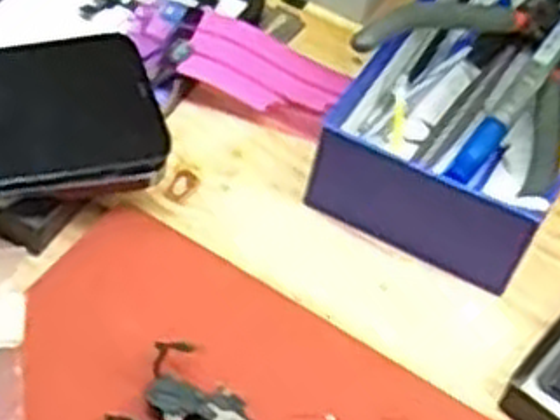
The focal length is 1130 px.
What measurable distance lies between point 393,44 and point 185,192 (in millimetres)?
100

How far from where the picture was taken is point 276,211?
44.4 cm

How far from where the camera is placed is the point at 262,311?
0.40m

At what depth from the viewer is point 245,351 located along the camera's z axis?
385 millimetres

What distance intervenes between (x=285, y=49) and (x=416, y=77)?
6.0 cm

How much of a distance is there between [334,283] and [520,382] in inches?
2.80

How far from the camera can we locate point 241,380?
0.38 m

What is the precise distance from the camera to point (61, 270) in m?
0.40

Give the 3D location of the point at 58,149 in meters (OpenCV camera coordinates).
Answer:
(-0.080, -0.022, 0.407)

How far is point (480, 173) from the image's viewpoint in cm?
46.0

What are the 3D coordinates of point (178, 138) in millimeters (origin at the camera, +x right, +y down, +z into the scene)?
(-41, -29, 458)

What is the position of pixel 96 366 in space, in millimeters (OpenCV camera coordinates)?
(-59, 51, 366)

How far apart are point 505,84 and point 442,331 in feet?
0.39

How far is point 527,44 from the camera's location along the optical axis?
0.50 metres

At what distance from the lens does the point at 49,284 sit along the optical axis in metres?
0.39

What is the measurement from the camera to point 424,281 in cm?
43.3

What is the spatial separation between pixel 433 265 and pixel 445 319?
2.5 centimetres
